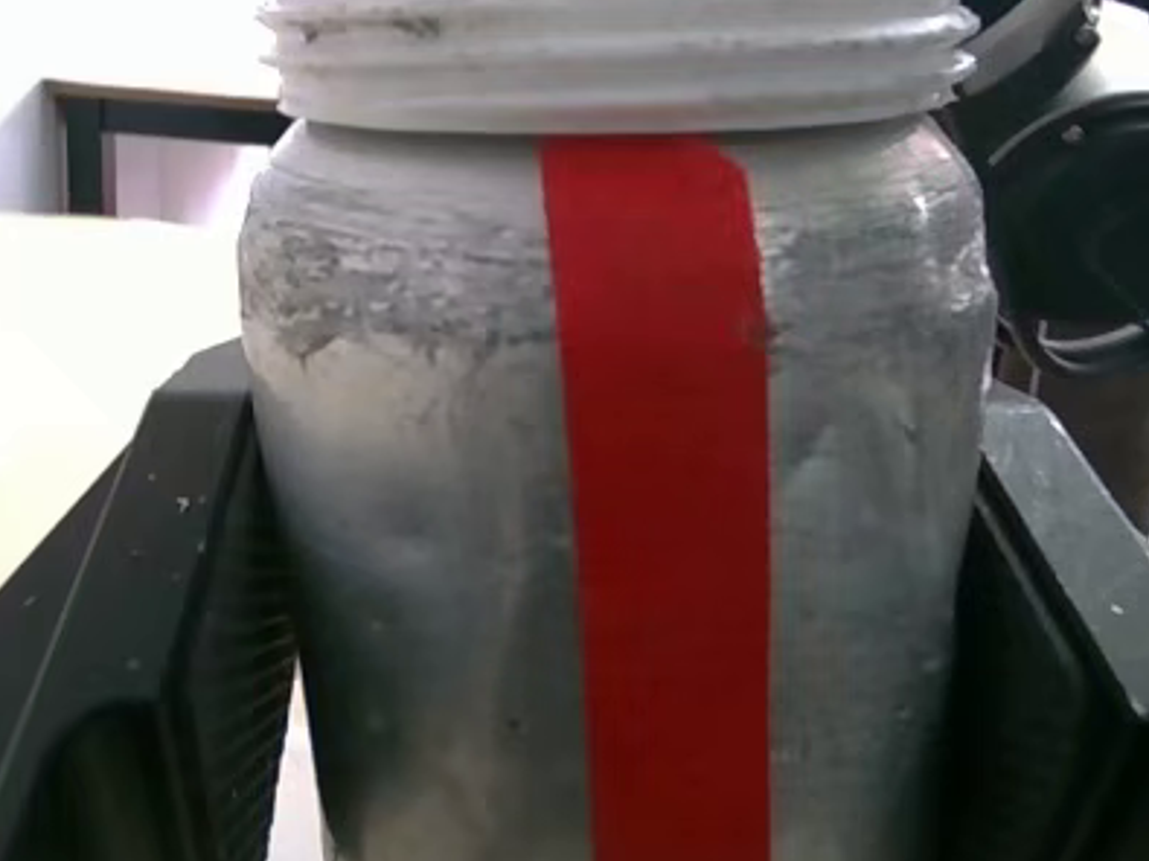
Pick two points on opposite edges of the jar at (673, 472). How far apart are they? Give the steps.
True size ~ 4.2 cm
Endpoints: (269, 472), (973, 472)
Size in the image = 973 - 269 = 704 px
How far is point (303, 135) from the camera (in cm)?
6.9
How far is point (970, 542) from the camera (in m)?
0.069
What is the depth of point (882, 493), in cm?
6.2
